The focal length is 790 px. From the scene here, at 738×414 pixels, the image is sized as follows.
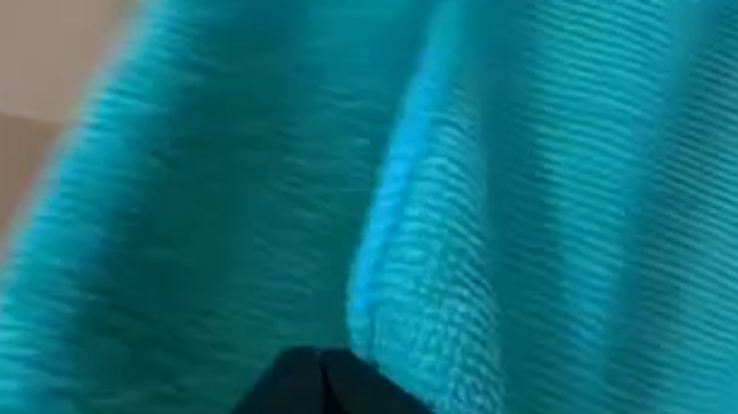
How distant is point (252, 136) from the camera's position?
12.1cm

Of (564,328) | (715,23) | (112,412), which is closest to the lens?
(112,412)

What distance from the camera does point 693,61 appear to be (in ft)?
0.481

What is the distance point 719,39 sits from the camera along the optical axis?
15.0 centimetres

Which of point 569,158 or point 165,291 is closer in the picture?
point 165,291

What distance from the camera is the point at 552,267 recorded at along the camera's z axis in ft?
0.417

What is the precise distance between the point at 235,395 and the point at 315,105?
0.155ft

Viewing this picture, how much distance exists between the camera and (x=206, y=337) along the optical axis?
4.32 inches

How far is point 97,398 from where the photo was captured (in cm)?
10.2

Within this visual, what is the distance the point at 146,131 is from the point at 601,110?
7.5 centimetres

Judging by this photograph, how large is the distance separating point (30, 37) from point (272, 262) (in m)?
0.054

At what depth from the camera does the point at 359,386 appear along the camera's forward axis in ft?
0.296

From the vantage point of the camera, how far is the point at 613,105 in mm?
139

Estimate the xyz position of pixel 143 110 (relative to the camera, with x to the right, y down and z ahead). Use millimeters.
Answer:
(-34, -15, 116)

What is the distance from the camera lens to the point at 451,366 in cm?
11.5

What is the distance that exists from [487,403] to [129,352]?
0.170 ft

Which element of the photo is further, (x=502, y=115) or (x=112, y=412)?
(x=502, y=115)

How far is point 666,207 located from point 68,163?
0.316ft

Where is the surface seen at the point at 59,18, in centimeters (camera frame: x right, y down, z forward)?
(-5.1, -3.1, 12.4)

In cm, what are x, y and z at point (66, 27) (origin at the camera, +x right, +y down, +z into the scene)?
(-4.9, -2.9, 12.4)

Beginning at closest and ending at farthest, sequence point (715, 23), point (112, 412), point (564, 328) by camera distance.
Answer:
point (112, 412) < point (564, 328) < point (715, 23)

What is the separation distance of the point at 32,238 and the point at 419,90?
0.211 feet

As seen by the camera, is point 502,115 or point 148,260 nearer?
point 148,260
